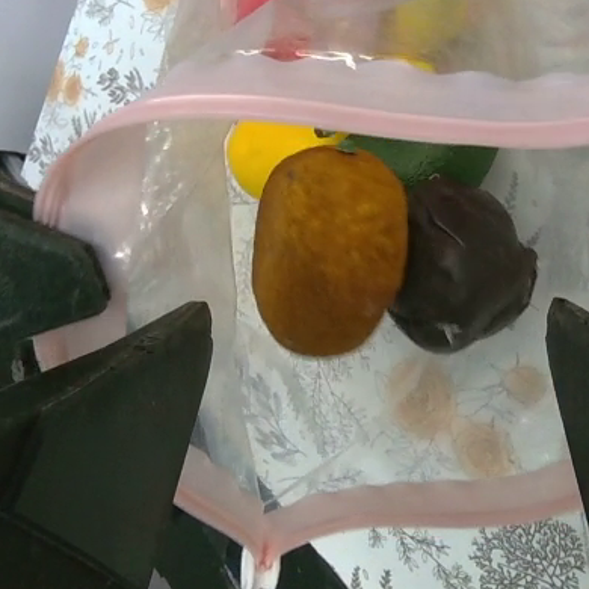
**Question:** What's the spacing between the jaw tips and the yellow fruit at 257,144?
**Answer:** That's about 6.1in.

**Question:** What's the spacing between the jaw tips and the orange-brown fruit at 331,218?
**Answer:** That's about 1.4in.

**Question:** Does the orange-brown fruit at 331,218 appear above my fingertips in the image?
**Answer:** Yes.

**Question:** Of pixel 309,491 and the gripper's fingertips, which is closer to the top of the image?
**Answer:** The gripper's fingertips are closer to the top edge than pixel 309,491.

